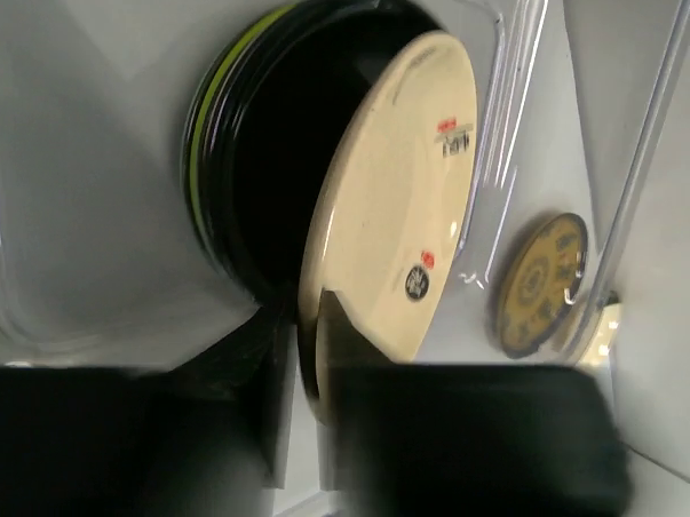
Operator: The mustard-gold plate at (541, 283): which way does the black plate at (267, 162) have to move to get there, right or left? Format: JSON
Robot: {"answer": "right"}
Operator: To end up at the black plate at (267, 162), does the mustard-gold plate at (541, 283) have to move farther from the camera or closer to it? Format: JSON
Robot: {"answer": "closer"}
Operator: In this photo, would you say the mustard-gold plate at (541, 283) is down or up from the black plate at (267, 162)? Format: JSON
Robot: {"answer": "down"}
